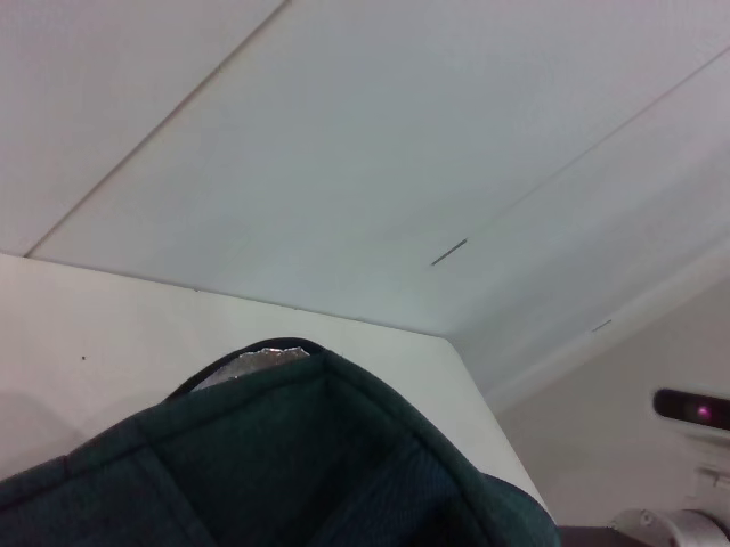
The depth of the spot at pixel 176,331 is 478 millimetres.
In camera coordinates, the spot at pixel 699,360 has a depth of 1375 millimetres.
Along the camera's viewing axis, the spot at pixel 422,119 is 459 millimetres out.
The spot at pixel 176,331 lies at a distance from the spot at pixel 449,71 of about 249 millimetres.
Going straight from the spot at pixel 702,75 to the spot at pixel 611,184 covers 146 millimetres.
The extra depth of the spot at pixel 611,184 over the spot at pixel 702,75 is 123 millimetres.
